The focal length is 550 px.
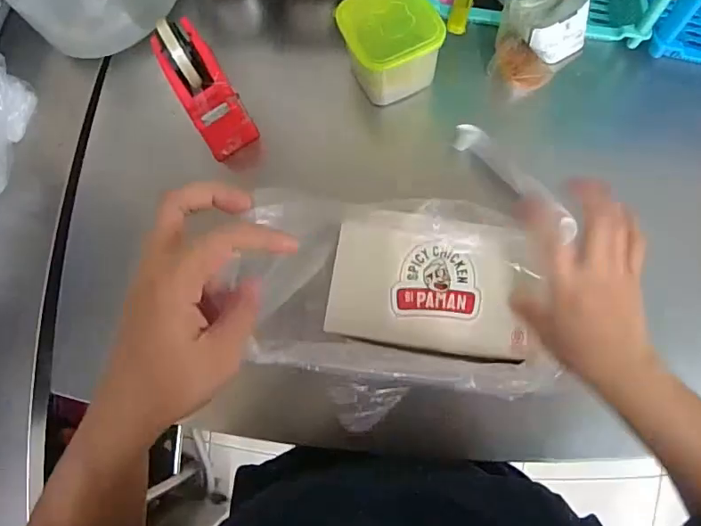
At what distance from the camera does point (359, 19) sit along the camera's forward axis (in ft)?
1.68

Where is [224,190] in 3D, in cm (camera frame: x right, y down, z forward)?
(-6.7, -3.8, 28.7)

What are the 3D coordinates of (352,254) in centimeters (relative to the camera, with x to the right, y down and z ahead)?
(0.2, -0.7, 46.2)

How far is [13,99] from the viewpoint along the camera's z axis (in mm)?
600

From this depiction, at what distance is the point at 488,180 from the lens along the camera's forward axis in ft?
1.90

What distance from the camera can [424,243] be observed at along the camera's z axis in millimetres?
457

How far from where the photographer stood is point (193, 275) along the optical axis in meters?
0.26

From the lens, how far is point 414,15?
512 millimetres

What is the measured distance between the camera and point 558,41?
48.4 centimetres

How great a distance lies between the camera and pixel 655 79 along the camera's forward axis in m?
0.61

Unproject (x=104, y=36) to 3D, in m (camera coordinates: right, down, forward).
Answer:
(-0.304, -0.265, 0.580)

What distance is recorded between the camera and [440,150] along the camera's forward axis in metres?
0.64
